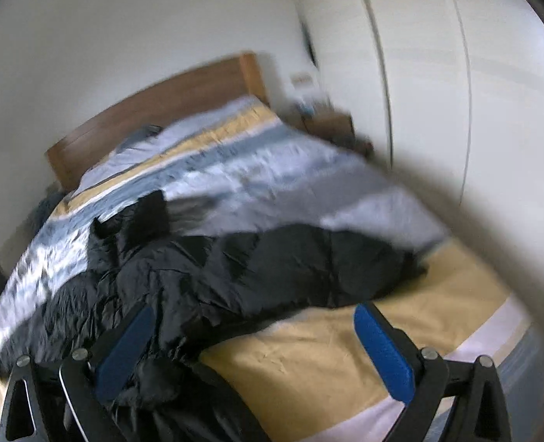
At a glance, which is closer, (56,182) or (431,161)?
(431,161)

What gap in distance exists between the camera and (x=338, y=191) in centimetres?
59.7

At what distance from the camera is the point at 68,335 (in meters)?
0.318

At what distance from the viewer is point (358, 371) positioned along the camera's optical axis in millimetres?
251

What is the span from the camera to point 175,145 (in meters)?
1.317

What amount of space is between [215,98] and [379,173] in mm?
1366

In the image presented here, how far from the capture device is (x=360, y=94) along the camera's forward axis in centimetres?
132.6

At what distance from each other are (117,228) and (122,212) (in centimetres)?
14.0

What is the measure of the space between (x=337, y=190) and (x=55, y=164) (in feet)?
7.080

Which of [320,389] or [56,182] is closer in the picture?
[320,389]

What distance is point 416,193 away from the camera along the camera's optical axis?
1.243 meters

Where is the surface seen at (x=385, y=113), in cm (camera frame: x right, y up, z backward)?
(67.8, 64.1, -119.9)

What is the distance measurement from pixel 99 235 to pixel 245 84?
4.801 feet

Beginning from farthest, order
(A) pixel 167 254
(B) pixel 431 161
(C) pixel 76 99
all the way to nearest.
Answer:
1. (C) pixel 76 99
2. (B) pixel 431 161
3. (A) pixel 167 254

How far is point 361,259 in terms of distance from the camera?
34.0 centimetres

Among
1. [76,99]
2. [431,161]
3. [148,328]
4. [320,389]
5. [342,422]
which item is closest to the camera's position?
[148,328]

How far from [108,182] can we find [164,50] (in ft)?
3.368

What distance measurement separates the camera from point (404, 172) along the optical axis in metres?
1.278

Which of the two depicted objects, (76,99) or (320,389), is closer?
(320,389)

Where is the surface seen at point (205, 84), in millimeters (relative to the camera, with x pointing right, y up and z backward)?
(-458, 987, -1464)

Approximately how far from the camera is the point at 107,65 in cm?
116.1

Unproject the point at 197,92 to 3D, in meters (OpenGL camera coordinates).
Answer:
(-0.518, 0.930, -1.477)

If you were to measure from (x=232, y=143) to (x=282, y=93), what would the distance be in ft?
2.746
